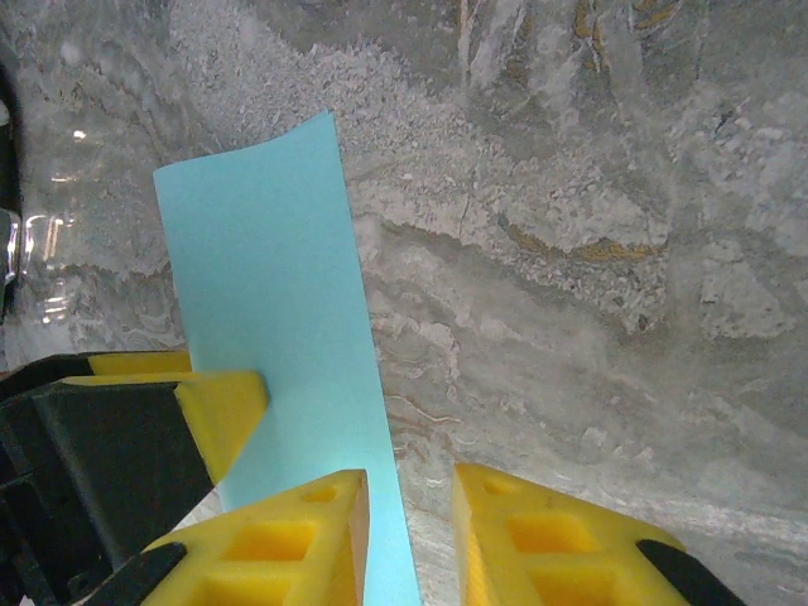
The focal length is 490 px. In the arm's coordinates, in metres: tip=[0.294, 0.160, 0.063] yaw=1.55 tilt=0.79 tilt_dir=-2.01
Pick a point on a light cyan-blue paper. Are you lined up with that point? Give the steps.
Light cyan-blue paper: pixel (256, 217)
Where the gripper would land if lowered straight down: (535, 416)
Offset right in the image ~ -0.119 m
Offset up in the image ~ 0.055 m
Image right, in the arm's axes = (cos(yaw), sin(yaw)) = (cos(1.55), sin(1.55)) = (0.021, 1.000)
Image up, in the arm's axes = (-sin(yaw), cos(yaw)) = (-1.000, 0.021)
Move = offset right * image right + offset up * image up = -0.119 * (0.021, 1.000) + 0.055 * (-1.000, 0.021) = (-0.057, -0.118) m
New position = tip + move = (0.294, 0.160) + (-0.057, -0.118) = (0.237, 0.042) m
Distance to move = sqrt((-0.057)**2 + (-0.118)**2) = 0.131 m
Lined up (within 0.02 m)? 0.131 >= 0.02, so no
